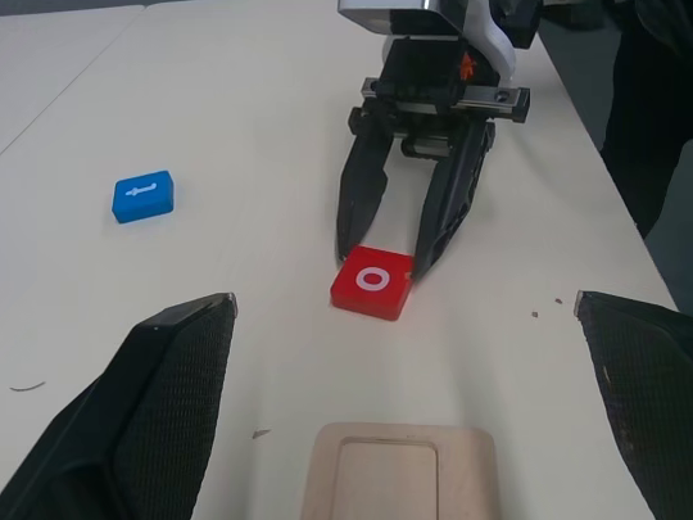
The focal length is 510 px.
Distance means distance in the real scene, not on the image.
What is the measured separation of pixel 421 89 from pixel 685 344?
0.563ft

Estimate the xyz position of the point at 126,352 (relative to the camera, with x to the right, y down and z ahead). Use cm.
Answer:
(-3.1, 1.3, 7.3)

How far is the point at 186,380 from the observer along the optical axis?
78 mm

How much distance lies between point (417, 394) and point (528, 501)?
56mm

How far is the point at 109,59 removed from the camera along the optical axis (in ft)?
1.734

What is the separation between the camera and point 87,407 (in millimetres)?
64

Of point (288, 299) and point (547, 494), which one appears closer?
point (547, 494)

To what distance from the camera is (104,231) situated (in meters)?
0.308

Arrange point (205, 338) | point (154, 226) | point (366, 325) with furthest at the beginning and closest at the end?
point (154, 226) > point (366, 325) > point (205, 338)

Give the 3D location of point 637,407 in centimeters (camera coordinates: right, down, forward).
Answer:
(4.8, 2.5, 8.1)

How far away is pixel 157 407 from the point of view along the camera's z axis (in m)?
0.068

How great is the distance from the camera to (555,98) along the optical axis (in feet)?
1.177

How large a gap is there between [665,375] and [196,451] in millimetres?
73

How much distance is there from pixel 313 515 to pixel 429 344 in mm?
84

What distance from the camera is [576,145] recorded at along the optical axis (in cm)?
31.4

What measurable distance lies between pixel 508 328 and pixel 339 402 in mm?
81

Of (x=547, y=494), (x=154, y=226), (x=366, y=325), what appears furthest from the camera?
(x=154, y=226)

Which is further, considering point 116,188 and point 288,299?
point 116,188

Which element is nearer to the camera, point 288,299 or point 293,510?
point 293,510

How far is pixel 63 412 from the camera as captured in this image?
6.5 centimetres

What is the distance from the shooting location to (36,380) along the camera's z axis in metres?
0.230

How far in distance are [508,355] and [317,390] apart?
0.268 ft

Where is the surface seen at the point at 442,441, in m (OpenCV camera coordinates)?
(0.036, 0.068, 0.186)
